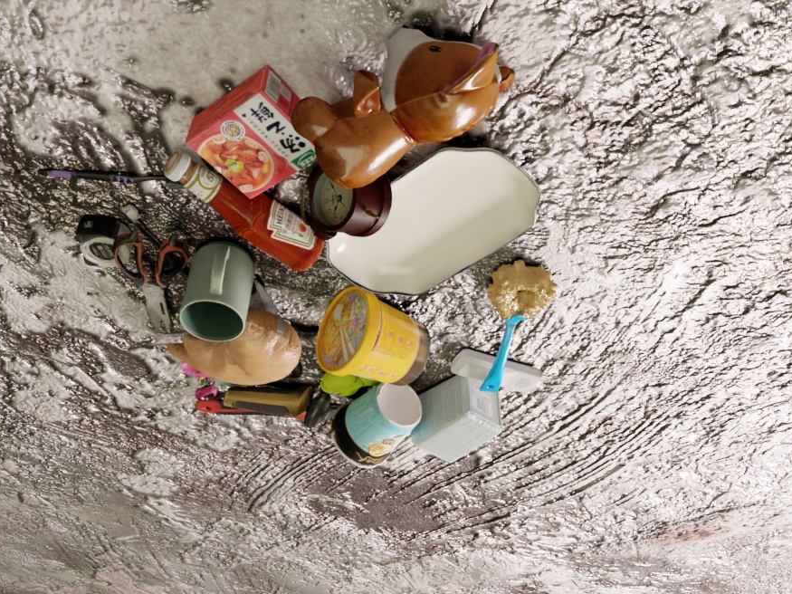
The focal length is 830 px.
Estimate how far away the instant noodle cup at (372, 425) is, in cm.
124.8
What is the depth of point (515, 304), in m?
1.076
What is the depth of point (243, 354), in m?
1.126
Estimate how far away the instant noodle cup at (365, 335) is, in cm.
109.8
